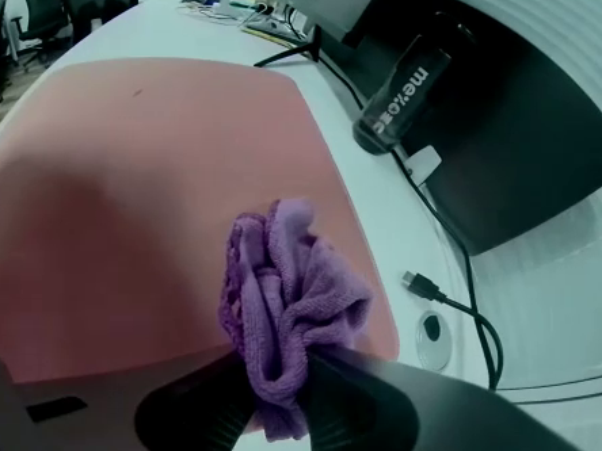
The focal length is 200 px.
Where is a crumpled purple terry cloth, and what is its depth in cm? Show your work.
Pixel: (289, 290)
Edge pixels: (231, 342), (369, 287)
Span in pixels = √((369 − 231)² + (342 − 287)²) = 149 px
Actual span ≈ 7.4 cm
Depth = focal length × actual span ÷ span in pixels = 200 × 7.4 ÷ 149 = 9.9 cm
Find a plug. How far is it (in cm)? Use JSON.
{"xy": [425, 287], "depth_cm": 16.8}
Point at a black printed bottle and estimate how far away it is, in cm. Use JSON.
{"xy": [400, 95], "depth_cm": 19.0}
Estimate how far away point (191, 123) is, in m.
0.180
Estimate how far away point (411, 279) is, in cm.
18.1
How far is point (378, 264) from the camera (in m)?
0.183
